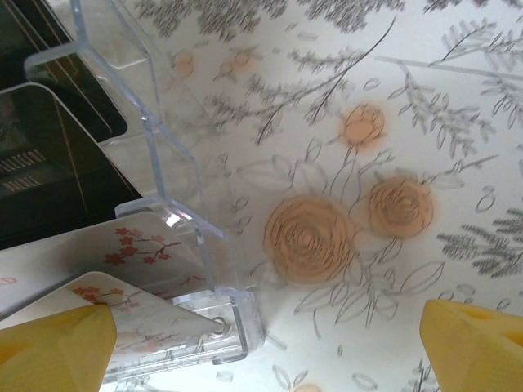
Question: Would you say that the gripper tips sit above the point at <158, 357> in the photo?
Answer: yes

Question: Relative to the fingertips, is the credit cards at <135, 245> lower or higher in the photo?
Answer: higher

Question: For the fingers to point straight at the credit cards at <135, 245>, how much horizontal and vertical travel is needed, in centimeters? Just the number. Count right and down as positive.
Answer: (-3.5, -2.4)

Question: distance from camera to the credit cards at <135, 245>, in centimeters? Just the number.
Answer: 8.4

